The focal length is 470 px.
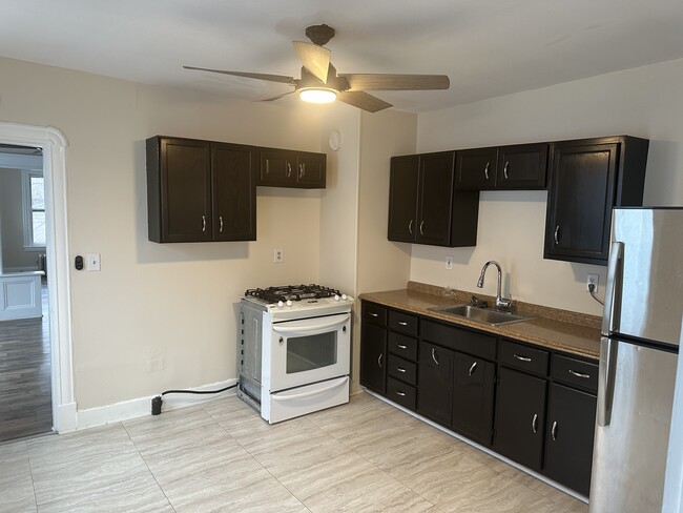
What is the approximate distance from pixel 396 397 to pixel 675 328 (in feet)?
7.55

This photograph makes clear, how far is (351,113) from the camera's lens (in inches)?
160

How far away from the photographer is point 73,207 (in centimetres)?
330

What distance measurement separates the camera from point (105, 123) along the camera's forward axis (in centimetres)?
339

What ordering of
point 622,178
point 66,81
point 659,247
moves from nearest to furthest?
point 659,247 < point 622,178 < point 66,81

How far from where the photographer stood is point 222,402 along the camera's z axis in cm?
402

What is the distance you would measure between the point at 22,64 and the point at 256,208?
1.86 metres

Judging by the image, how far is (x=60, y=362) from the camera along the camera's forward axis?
3336 mm

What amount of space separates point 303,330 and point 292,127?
6.08 ft

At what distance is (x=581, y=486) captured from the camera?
269cm

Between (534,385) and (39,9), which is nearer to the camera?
(39,9)

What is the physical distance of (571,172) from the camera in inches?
115

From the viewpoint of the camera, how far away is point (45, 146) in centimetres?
319

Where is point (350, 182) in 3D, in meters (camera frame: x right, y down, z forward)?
(0.08, -0.65, 4.11)

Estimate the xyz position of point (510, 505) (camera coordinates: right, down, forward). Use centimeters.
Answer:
(97, 142, 270)

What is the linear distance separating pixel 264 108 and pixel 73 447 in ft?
9.72

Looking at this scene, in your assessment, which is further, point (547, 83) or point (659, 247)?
point (547, 83)

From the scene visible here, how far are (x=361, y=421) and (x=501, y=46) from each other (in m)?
2.81

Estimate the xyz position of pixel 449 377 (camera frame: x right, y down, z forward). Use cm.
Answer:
(78, 88, 343)

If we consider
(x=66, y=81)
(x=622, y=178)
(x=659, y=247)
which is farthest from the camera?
(x=66, y=81)

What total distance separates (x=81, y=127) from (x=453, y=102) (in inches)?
111

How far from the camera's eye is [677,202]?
2.73 m

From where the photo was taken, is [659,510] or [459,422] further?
[459,422]
